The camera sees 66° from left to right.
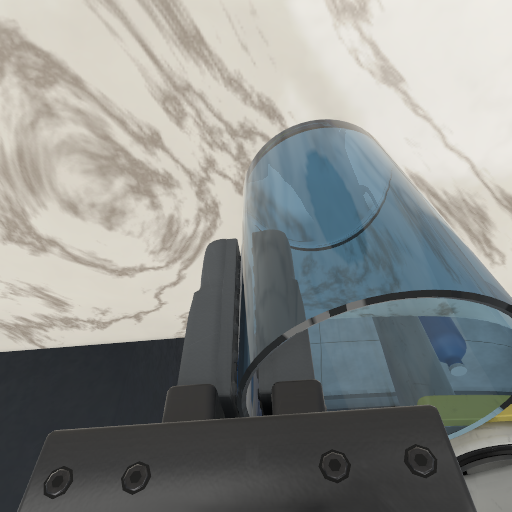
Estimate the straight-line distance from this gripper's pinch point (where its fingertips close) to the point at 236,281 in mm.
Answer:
20

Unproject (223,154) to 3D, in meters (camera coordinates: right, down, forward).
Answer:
(-0.031, -0.098, 0.377)

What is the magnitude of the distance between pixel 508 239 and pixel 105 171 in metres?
0.45

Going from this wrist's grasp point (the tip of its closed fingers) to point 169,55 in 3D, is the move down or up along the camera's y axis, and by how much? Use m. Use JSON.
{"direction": "up", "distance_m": 0.164}

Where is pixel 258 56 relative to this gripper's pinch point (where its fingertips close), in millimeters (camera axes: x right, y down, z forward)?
(4, -163, 190)

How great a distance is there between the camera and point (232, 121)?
0.36m

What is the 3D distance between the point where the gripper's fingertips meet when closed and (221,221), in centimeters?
30.2

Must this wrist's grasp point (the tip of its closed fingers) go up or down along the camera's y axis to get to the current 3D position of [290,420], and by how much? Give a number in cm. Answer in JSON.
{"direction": "down", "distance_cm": 2.8}

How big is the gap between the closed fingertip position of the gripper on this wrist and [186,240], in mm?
325

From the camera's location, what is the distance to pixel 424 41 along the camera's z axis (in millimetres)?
314

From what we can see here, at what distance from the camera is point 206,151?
0.37 m

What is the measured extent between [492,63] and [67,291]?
20.18 inches

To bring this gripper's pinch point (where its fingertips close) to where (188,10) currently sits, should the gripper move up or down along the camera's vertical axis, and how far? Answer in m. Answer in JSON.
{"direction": "up", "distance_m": 0.188}

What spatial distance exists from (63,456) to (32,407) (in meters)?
1.25

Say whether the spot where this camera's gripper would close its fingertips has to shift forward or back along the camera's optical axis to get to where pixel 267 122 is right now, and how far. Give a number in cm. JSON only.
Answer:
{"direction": "forward", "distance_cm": 22.6}

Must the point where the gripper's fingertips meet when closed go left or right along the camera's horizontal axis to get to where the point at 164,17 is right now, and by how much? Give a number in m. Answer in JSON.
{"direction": "left", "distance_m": 0.069}

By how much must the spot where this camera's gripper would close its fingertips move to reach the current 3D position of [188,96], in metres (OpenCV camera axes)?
(-0.057, -0.139, 0.210)

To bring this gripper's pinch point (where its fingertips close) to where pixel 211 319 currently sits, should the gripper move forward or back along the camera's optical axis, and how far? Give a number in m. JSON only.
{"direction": "back", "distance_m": 0.032}

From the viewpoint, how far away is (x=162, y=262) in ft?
1.53

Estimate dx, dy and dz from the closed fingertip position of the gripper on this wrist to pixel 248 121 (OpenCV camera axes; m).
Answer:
(-0.005, -0.122, 0.225)
